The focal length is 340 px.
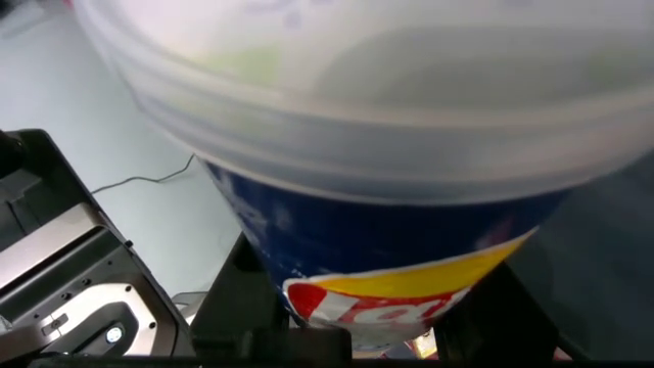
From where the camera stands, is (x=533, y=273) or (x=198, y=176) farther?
(x=198, y=176)

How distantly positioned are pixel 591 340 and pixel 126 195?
1.602 meters

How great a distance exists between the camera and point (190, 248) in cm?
127.8

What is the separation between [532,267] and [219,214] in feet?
4.028

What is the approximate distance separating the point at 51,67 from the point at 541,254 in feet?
8.201

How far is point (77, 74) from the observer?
1.845 meters

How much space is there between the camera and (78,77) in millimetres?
1830

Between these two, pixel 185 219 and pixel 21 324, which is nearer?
pixel 21 324

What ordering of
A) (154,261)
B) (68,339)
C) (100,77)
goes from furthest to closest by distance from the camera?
(100,77) → (154,261) → (68,339)

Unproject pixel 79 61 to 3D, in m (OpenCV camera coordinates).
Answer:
(-1.387, -0.695, 1.885)

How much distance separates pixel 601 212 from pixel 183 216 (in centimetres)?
135.0

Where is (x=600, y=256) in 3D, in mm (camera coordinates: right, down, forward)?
(177, 46, 215)

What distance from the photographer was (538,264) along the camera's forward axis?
217mm

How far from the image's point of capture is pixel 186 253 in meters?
1.276

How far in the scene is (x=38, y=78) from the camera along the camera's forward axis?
6.195 ft

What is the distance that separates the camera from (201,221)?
1318 millimetres

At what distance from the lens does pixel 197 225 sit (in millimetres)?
1313

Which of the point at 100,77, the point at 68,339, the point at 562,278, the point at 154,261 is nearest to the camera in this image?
the point at 562,278

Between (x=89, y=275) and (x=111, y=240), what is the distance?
4.7cm

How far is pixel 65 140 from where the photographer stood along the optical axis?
164.2 cm

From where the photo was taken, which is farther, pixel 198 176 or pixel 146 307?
pixel 198 176

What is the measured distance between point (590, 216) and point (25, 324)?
0.565 metres

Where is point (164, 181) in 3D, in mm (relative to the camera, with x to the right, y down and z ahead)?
(-688, -15, 1431)
